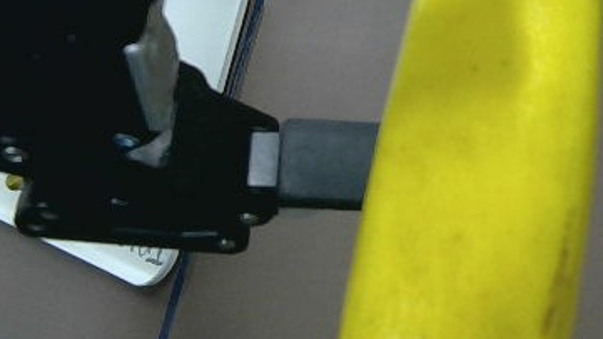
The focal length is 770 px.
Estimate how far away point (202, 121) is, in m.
0.203
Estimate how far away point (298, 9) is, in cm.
57.2
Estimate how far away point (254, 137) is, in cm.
20.9
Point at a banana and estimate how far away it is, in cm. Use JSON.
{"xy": [460, 314], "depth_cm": 11.8}
